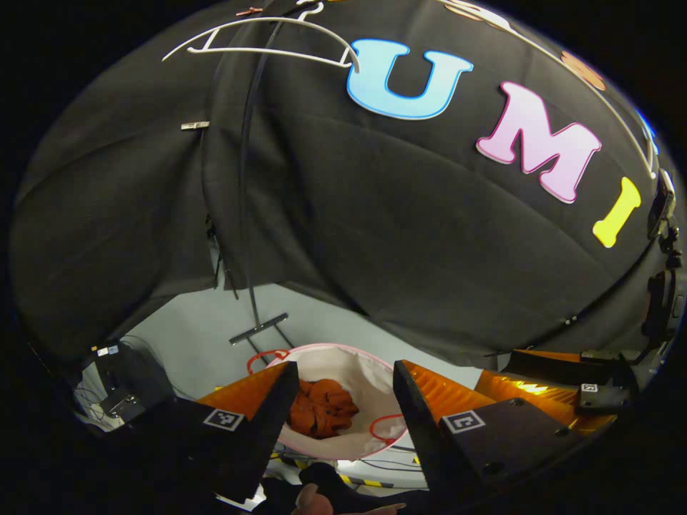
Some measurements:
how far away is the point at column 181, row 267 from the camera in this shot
87.9 cm
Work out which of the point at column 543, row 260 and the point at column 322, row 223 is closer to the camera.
The point at column 543, row 260
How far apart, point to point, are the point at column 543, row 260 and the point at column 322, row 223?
66.8 cm
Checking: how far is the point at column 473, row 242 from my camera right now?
53.9 cm
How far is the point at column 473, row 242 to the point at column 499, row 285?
17.7 cm
